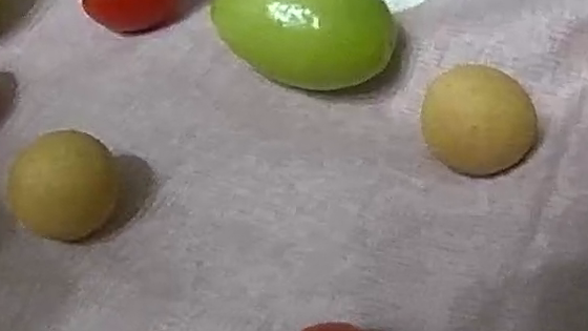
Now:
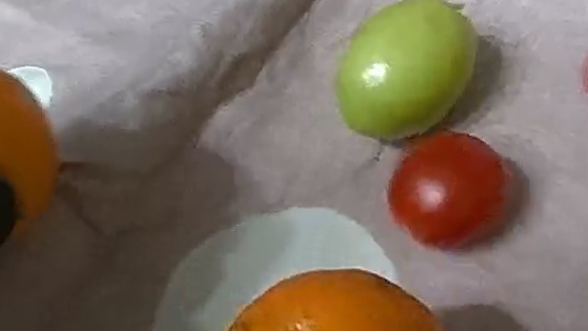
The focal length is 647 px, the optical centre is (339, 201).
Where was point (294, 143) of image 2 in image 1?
out of view
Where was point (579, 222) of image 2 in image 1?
[42, 121]
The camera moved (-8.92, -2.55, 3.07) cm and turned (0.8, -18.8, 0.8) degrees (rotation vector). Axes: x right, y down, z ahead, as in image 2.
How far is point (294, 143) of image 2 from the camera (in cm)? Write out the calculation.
Match in image 1: out of view, so can't triangulate
Estimated depth ≈ 19.9 cm
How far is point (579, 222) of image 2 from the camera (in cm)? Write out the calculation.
Match in image 1: (42, 121)
Lens distortion: too large to triangulate
Estimated depth ≈ 16.1 cm
